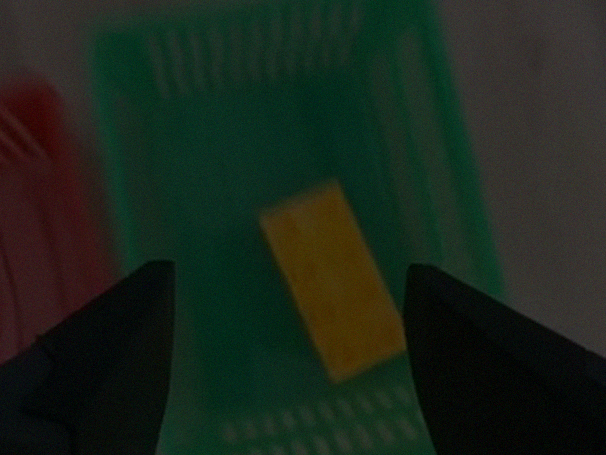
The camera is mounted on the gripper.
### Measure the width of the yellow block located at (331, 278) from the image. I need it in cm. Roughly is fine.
3 cm

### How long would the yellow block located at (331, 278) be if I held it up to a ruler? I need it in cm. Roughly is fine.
7 cm

